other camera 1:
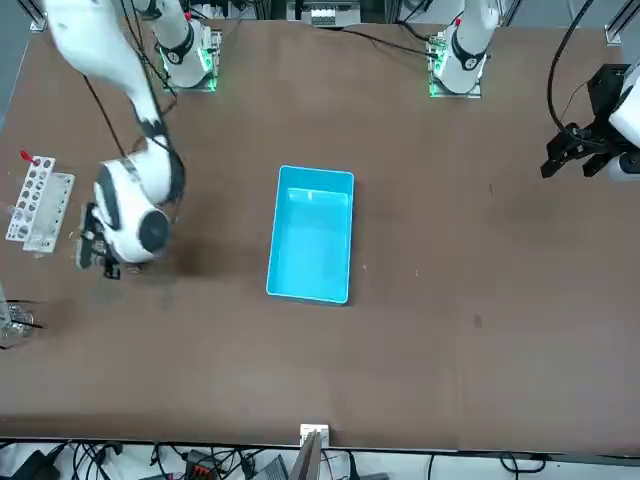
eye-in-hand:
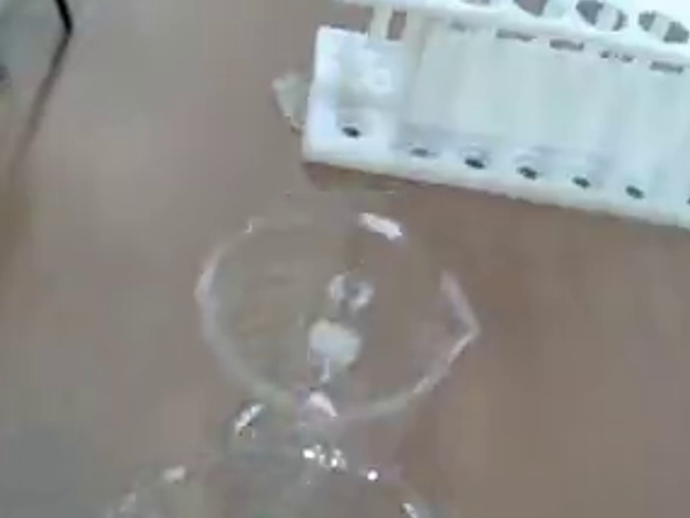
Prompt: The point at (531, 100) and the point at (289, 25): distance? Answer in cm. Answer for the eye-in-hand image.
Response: 14.8 centimetres

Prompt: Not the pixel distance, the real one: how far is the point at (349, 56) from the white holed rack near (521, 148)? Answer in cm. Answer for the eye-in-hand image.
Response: 10.0 centimetres

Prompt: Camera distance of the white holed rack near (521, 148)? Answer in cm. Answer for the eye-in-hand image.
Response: 47.2 centimetres

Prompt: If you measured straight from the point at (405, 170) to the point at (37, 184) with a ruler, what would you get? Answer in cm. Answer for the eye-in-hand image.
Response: 17.0 centimetres

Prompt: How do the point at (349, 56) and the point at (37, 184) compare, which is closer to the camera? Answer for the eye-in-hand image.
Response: the point at (37, 184)

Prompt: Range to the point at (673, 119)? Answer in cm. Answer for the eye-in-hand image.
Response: 44.2 centimetres

